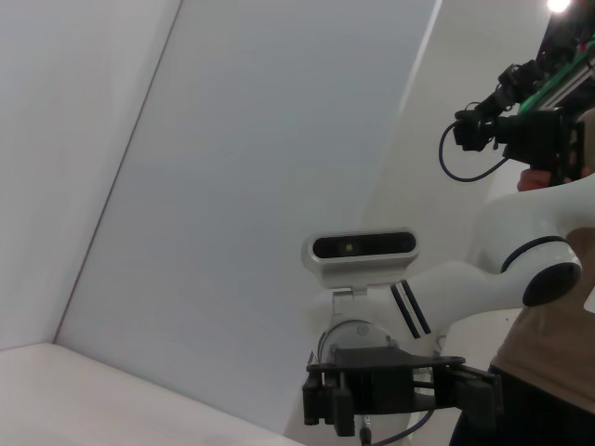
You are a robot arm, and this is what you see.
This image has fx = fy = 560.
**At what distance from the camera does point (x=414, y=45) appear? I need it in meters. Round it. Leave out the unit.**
0.85

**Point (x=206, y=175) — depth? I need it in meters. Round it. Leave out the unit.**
0.88

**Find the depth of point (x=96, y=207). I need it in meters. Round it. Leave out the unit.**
0.88

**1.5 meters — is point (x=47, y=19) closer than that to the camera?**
yep

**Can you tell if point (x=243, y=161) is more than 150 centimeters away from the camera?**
nope

